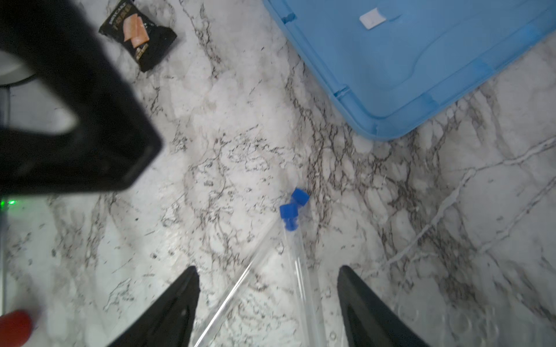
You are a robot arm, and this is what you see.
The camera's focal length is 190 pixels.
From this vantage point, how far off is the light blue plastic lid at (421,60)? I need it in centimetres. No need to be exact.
22 centimetres

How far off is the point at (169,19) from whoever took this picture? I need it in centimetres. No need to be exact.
24 centimetres

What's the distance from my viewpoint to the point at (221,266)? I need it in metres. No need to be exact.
0.18 metres

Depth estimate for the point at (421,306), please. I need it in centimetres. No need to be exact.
17 centimetres

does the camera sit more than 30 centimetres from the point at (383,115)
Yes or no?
no

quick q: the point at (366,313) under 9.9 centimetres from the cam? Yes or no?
yes

